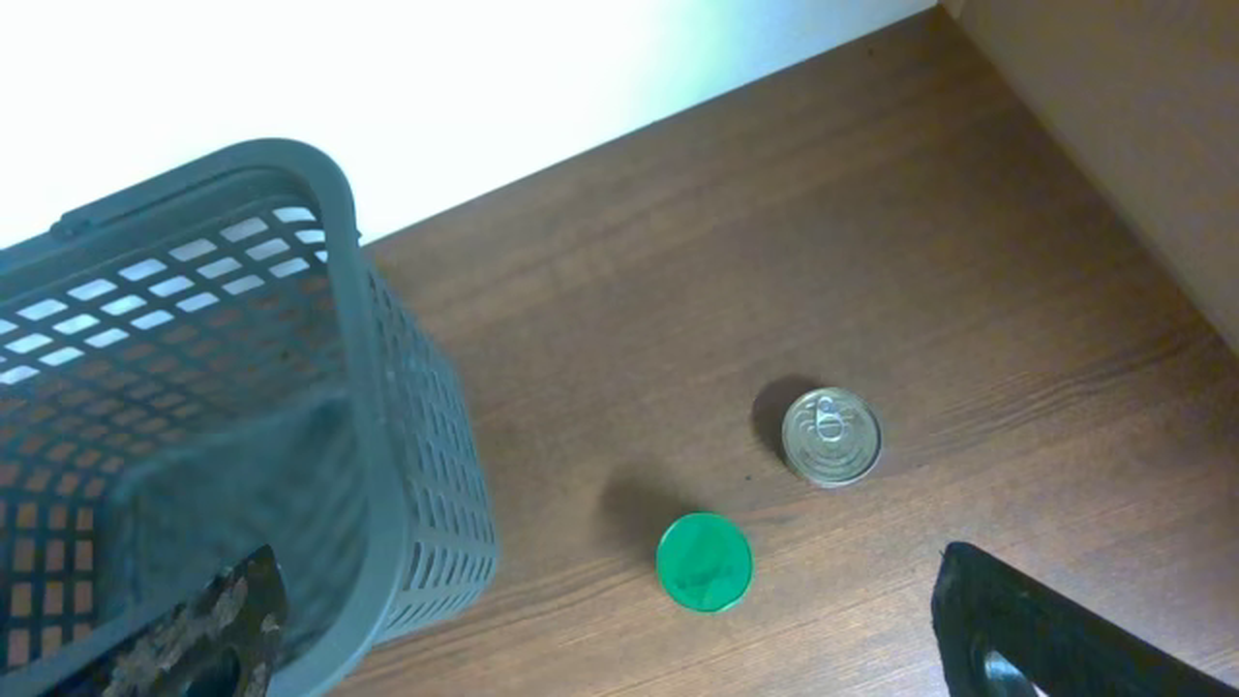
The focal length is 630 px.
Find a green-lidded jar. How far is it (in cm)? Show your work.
Pixel: (703, 548)
Endpoints: (705, 514), (705, 612)
Size in pixels = 612 - 514 = 98 px
Physical size: about 6.4 cm
Depth = focal length * physical size / size in pixels = 630 * 6.4 / 98 = 41.1 cm
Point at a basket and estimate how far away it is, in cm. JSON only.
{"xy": [235, 417], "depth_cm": 58.3}
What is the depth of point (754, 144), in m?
0.640
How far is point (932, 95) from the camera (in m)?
0.626
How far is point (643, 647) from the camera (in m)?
0.489
